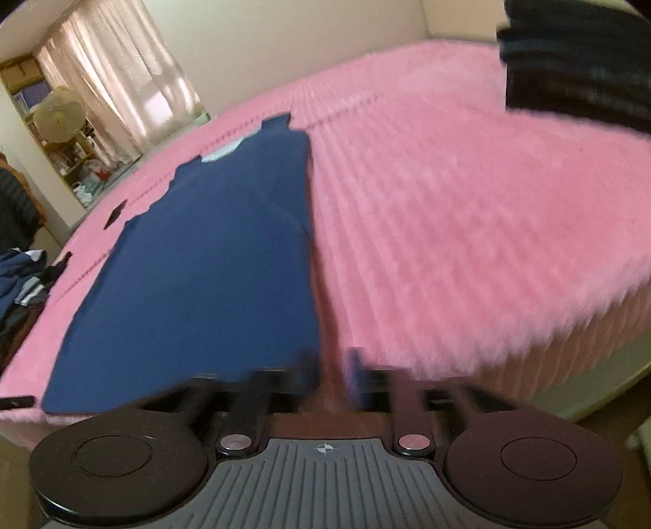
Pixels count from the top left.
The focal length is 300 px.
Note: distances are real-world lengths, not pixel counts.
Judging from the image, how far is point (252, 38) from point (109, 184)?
approximately 6 feet
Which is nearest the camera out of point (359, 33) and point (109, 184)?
point (359, 33)
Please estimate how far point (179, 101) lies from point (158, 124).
approximately 1 foot
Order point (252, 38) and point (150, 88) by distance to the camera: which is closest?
point (252, 38)
